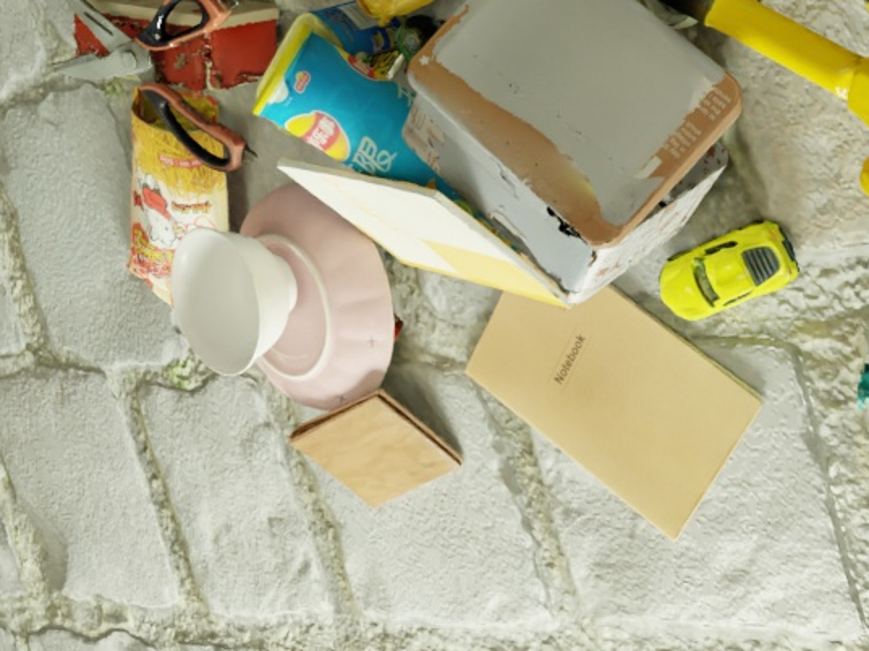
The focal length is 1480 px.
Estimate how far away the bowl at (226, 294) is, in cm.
117.0
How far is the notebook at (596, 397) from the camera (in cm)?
108.9
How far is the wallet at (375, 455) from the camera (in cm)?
121.3
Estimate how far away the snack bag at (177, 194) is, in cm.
128.7
